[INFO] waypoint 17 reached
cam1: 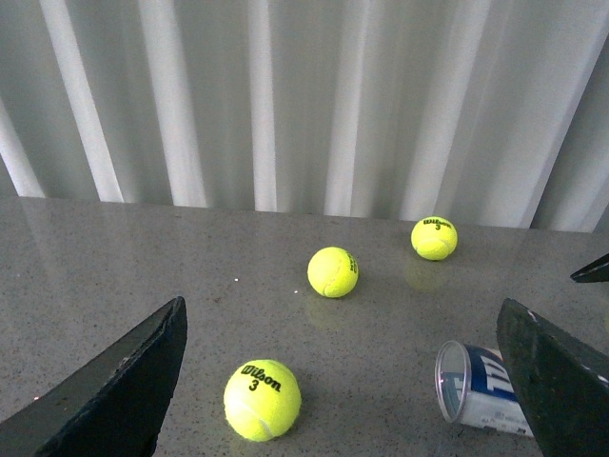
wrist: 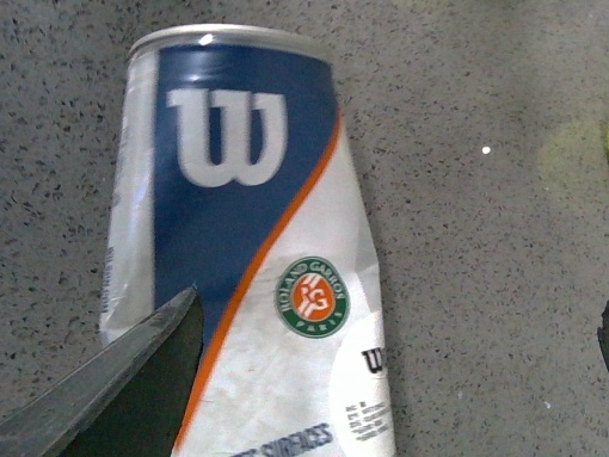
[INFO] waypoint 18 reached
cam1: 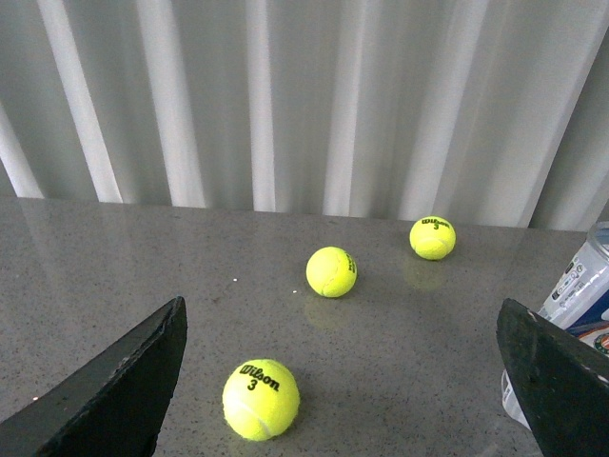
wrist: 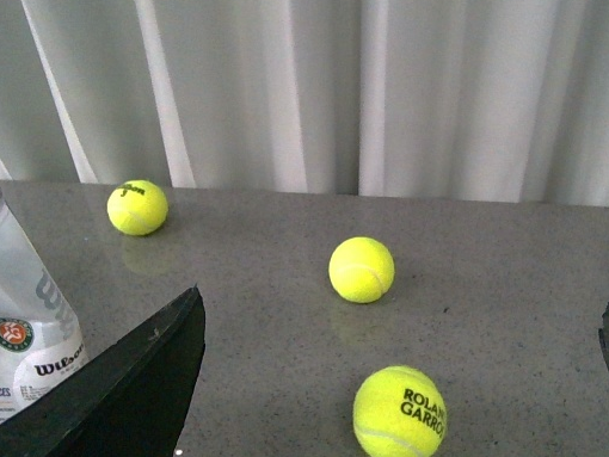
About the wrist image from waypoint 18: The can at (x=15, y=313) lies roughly 26.8 cm from the fingertips.
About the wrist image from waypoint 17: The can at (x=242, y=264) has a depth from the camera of 15.6 cm.
